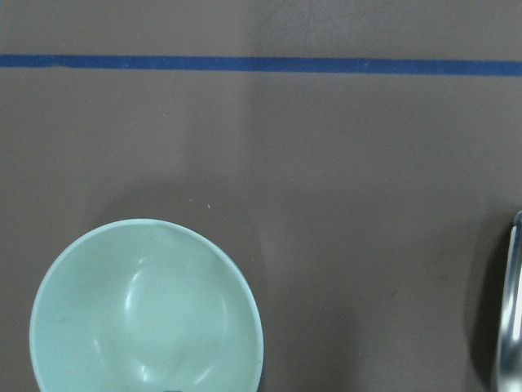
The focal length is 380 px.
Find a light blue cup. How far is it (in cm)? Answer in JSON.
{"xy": [143, 308], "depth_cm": 26.1}
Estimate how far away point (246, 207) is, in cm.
26.0
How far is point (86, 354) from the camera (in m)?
0.25
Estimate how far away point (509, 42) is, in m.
0.24
